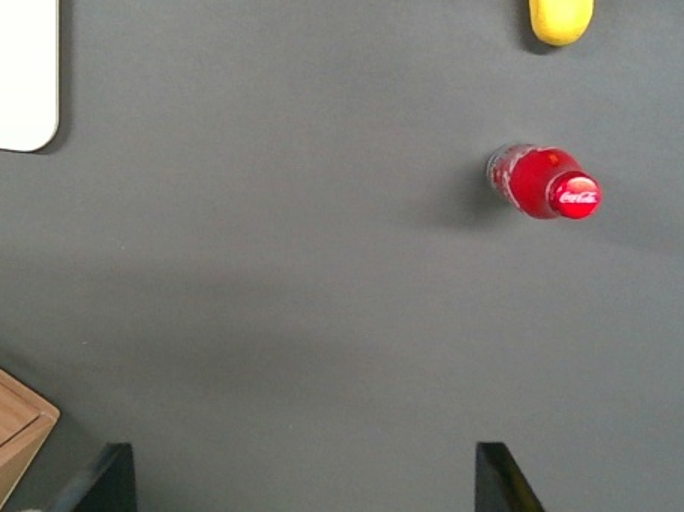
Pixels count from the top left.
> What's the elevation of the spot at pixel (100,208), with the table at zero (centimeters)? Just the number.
0.0
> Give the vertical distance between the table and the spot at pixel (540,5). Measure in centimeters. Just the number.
4.4
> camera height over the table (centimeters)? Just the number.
53.0
